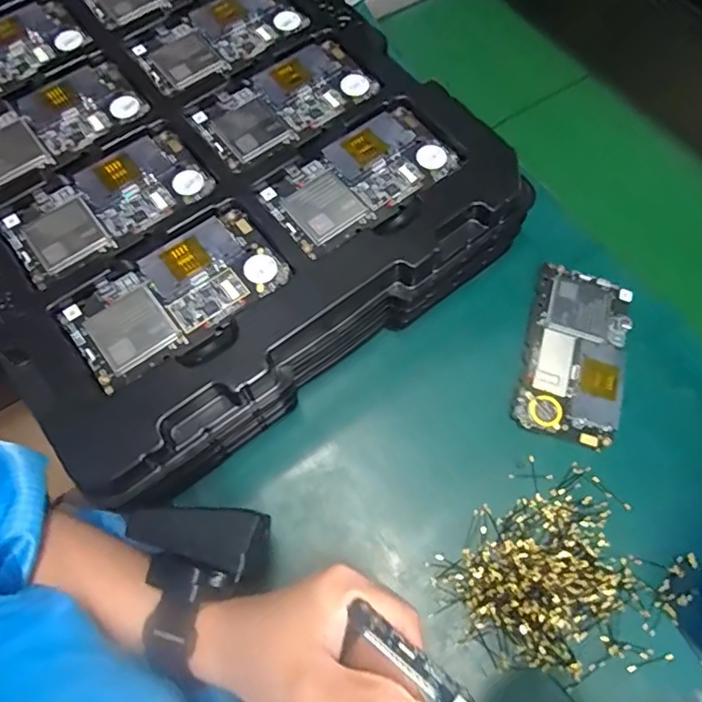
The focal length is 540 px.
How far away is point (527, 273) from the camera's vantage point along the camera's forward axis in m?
0.389

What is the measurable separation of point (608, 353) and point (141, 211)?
1.066 ft

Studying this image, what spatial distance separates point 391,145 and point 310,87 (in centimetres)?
7.7

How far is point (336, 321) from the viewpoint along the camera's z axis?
32.7 cm

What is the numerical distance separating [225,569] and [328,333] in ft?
0.468

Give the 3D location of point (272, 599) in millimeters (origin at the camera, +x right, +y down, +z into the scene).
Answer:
(-39, 124, 267)

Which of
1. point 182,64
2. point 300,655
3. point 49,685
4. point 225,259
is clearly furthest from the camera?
point 182,64

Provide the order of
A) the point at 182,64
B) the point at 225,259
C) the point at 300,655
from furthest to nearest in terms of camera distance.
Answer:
1. the point at 182,64
2. the point at 225,259
3. the point at 300,655

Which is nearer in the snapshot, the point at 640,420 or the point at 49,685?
the point at 49,685

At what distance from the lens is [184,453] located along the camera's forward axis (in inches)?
11.66

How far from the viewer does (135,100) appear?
0.378 m

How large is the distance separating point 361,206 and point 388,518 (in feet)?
0.650

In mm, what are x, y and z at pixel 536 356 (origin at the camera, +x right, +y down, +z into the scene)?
(126, 4, 363)

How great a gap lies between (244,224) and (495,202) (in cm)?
16.0

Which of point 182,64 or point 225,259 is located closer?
point 225,259

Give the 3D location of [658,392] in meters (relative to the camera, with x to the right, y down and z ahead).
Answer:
(0.207, 0.028, 0.361)

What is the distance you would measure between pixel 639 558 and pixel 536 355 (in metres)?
0.136

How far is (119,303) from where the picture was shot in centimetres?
31.9

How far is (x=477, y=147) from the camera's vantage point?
14.14 inches

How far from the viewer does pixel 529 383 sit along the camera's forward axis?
0.358 meters

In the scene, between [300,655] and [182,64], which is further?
[182,64]

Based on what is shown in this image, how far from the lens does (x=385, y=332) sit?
373 millimetres

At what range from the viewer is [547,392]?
0.355 m
